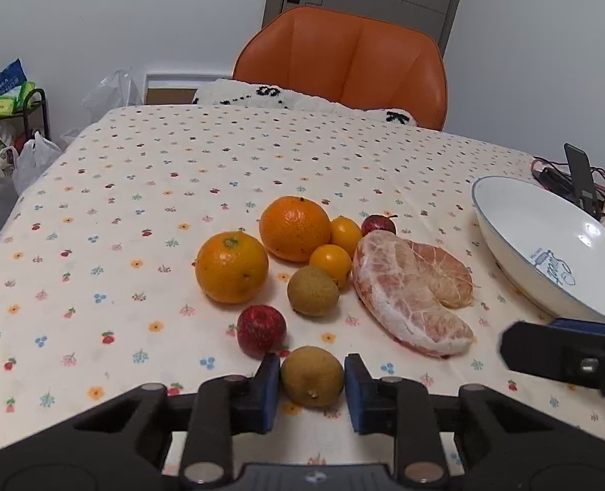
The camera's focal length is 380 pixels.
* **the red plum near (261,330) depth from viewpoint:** 16.7 centimetres.
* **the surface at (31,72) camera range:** 128.4 centimetres.
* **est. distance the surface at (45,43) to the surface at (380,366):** 189.4 centimetres.
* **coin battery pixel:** Not in view.
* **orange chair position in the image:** (344,63)
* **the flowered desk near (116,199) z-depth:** 26.2 centimetres.
